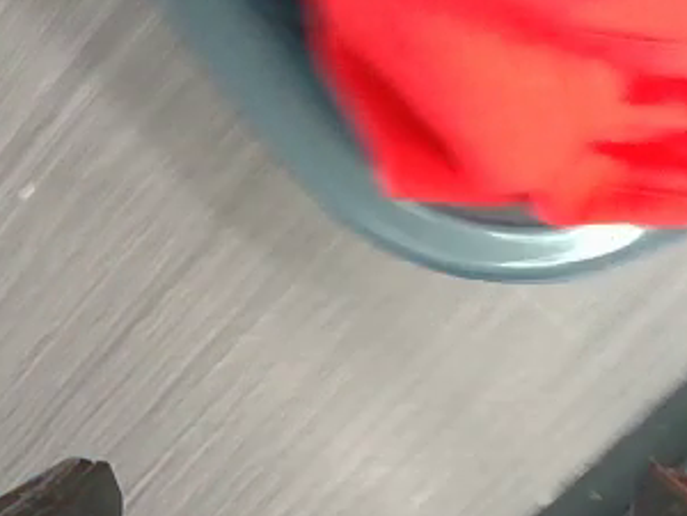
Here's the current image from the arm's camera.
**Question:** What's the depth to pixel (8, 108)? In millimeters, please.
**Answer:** 312 mm

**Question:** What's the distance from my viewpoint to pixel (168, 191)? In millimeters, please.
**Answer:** 316 mm

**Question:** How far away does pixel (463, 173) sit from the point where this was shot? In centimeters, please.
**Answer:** 20.6 cm

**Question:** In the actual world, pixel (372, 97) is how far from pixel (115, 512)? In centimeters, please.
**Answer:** 11.0 cm

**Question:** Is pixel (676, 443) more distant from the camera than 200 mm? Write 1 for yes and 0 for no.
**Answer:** 1

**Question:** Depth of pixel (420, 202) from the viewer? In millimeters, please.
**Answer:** 233 mm

